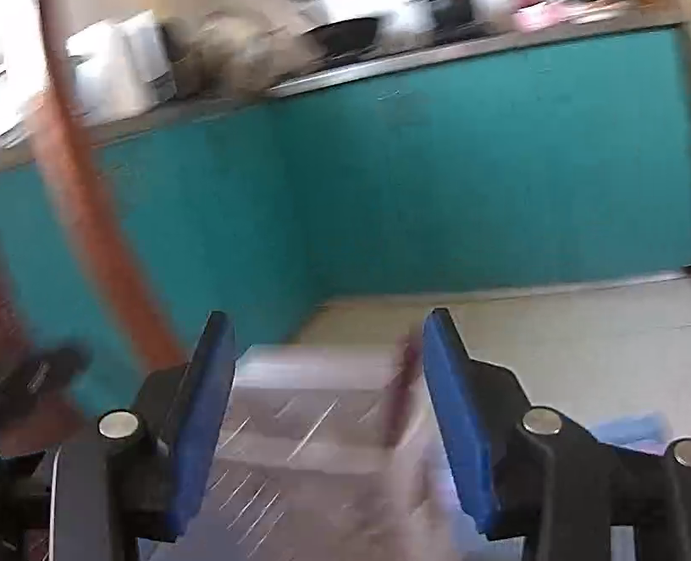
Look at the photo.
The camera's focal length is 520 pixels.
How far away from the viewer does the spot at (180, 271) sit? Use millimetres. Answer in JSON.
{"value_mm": 1220}
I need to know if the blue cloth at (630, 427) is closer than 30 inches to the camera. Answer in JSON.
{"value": true}
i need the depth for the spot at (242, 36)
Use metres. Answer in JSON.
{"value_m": 1.647}
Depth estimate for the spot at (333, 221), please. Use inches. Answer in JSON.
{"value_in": 70.4}
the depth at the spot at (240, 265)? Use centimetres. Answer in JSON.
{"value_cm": 145.9}
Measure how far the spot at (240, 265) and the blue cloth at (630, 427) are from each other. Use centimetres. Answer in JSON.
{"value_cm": 121.1}
